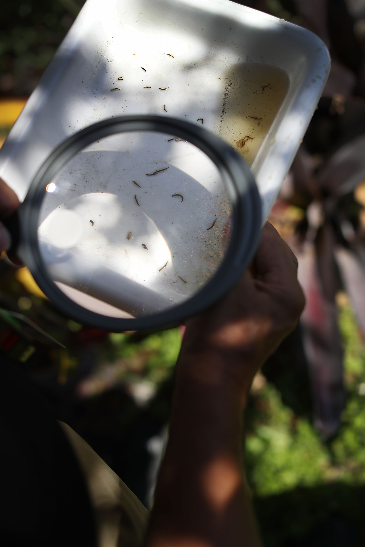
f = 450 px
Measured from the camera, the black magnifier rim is 18.6 cm away.
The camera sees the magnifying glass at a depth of 21.6 cm.
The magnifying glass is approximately 11.8 cm in width.
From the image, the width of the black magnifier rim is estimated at 10.0 cm.
